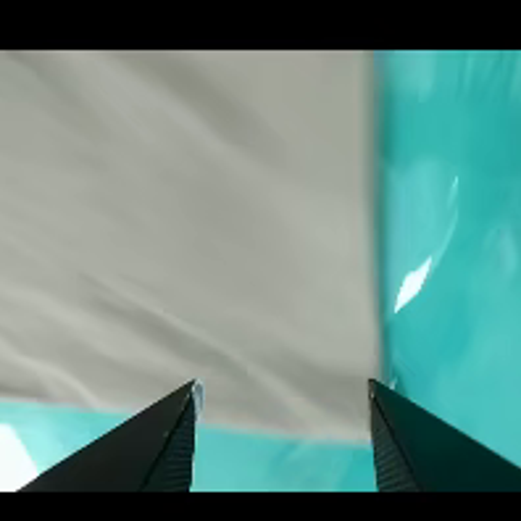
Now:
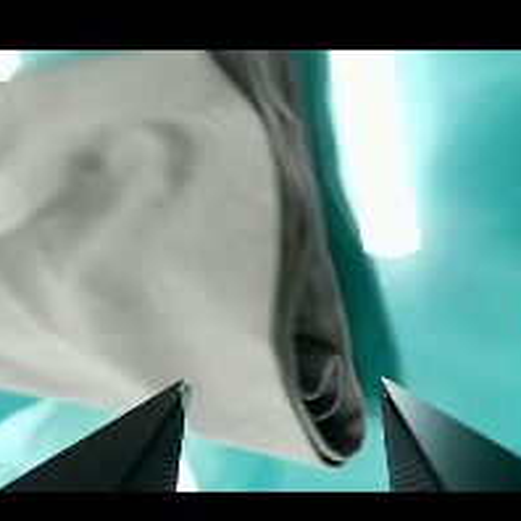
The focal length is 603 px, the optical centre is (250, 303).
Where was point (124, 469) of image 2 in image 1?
on the gripper
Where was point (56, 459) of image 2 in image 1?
on the gripper
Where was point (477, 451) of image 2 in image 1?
on the gripper
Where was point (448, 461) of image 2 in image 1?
on the gripper
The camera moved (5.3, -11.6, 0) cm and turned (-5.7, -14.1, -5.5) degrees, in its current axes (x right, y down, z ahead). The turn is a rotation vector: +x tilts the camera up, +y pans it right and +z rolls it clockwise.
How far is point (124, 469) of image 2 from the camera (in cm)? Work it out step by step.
Match in image 1: it moves with the camera, so can't triangulate
Estimated depth ≈ 11.6 cm
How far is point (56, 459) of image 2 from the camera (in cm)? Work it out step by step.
Match in image 1: it moves with the camera, so can't triangulate
Estimated depth ≈ 11.7 cm
